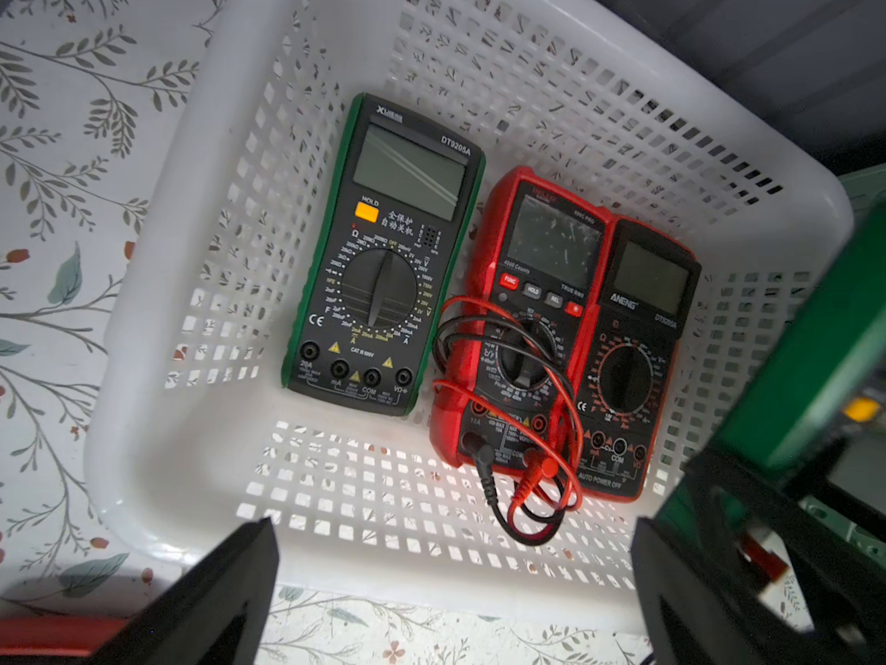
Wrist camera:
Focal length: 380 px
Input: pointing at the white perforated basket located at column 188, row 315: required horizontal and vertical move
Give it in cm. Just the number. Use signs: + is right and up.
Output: [-9.8, 2.5]
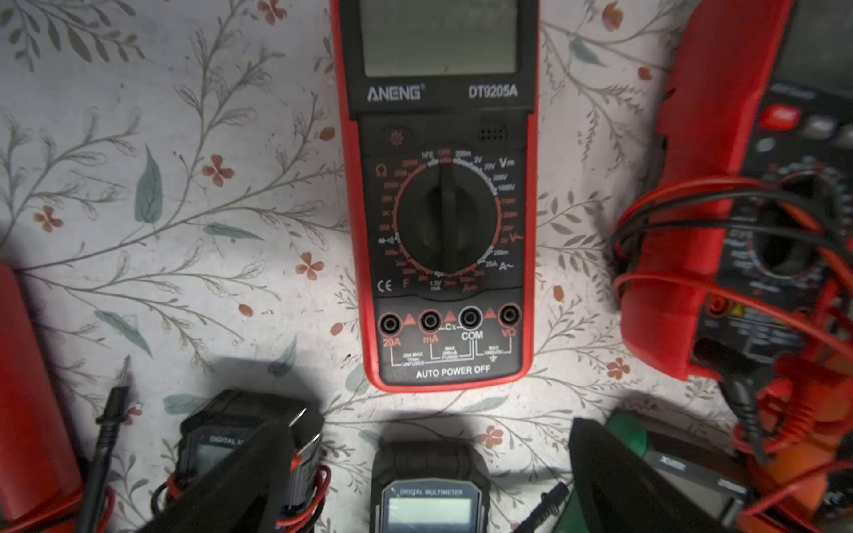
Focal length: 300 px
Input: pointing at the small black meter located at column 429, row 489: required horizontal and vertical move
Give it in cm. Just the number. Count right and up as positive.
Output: [0.2, -8.1]
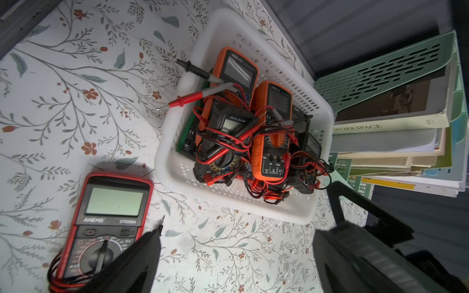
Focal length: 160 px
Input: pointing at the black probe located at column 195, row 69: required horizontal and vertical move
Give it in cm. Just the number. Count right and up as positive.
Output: [-4.9, 7.5]
